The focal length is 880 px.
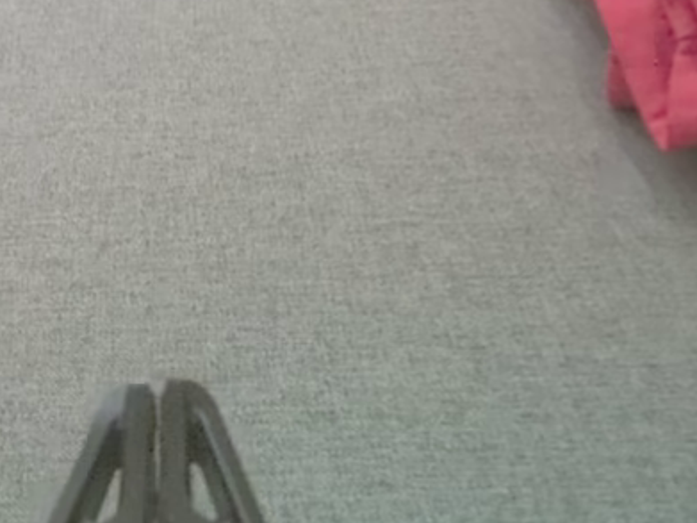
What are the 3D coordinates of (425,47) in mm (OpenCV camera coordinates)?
(21, -63, 278)

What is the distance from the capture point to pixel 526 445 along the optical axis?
17.2 centimetres

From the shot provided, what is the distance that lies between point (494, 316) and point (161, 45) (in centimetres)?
14.0

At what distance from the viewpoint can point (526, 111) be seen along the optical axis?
25.1cm

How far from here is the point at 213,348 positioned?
0.180m

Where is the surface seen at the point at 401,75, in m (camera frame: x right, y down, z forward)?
(0.014, -0.052, 0.263)

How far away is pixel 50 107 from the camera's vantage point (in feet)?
0.787

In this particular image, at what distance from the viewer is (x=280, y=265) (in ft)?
0.653

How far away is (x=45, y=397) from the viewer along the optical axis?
0.167 meters

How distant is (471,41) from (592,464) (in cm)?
15.0

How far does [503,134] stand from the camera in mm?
243

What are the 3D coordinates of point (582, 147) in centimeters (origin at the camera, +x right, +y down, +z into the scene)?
(5.6, -2.8, 24.1)

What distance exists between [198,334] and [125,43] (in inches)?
5.00

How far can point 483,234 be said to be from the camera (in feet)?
0.695

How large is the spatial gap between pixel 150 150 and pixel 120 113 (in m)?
0.021

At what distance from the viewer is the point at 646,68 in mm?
231

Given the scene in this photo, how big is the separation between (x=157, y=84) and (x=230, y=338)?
101 mm

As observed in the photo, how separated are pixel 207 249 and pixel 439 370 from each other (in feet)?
0.191
